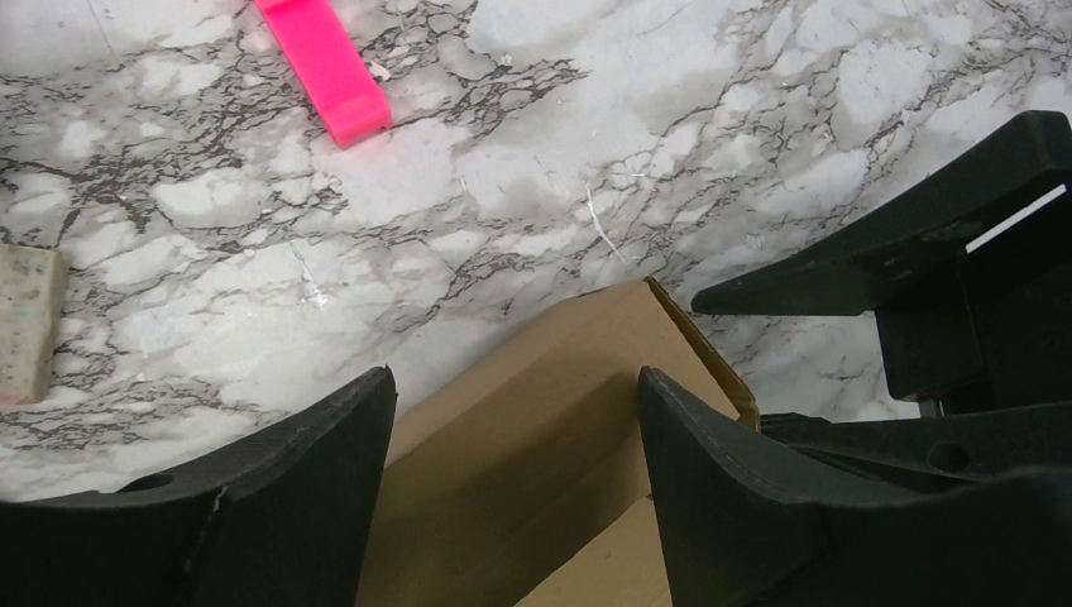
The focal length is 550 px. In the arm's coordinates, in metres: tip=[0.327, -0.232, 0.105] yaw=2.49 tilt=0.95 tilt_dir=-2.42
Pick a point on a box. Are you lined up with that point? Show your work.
Box: at (515, 473)
Going straight down, the gripper lands at: (514, 379)
Error right in the image ≈ -0.002 m
Error up in the image ≈ -0.024 m
Image right, in the arm's axes = (cos(yaw), sin(yaw)) = (cos(2.49), sin(2.49)) = (-0.795, 0.606)
Image up, in the arm's axes = (-sin(yaw), cos(yaw)) = (-0.606, -0.795)
Move = error right × image right + error up × image up = -0.002 × (-0.795, 0.606) + (-0.024) × (-0.606, -0.795) = (0.016, 0.018) m
New position = tip + move = (0.327, -0.232) + (0.016, 0.018) = (0.343, -0.214) m
Length of the move = √(0.016² + 0.018²) = 0.024 m
Lined up (within 0.02 m)? 0.024 ≥ 0.02, so no
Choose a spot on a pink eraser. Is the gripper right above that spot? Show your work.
Pink eraser: at (348, 98)
Going straight down, the gripper lands at: (514, 379)
Error right in the image ≈ -0.049 m
Error up in the image ≈ 0.104 m
Image right, in the arm's axes = (cos(yaw), sin(yaw)) = (cos(2.49), sin(2.49)) = (-0.795, 0.606)
Image up, in the arm's axes = (-sin(yaw), cos(yaw)) = (-0.606, -0.795)
Move = error right × image right + error up × image up = -0.049 × (-0.795, 0.606) + 0.104 × (-0.606, -0.795) = (-0.024, -0.112) m
New position = tip + move = (0.327, -0.232) + (-0.024, -0.112) = (0.303, -0.344) m
Length of the move = √((-0.024)² + (-0.112)²) = 0.115 m
Lined up (within 0.02 m)? 0.115 ≥ 0.02, so no
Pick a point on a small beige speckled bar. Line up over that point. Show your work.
Small beige speckled bar: at (32, 266)
Going straight down, the gripper lands at: (514, 379)
Error right in the image ≈ -0.151 m
Error up in the image ≈ 0.036 m
Image right, in the arm's axes = (cos(yaw), sin(yaw)) = (cos(2.49), sin(2.49)) = (-0.795, 0.606)
Image up, in the arm's axes = (-sin(yaw), cos(yaw)) = (-0.606, -0.795)
Move = error right × image right + error up × image up = -0.151 × (-0.795, 0.606) + 0.036 × (-0.606, -0.795) = (0.098, -0.120) m
New position = tip + move = (0.327, -0.232) + (0.098, -0.120) = (0.425, -0.352) m
Length of the move = √(0.098² + (-0.120)²) = 0.155 m
Already lined up (within 0.02 m)? 0.155 ≥ 0.02, so no
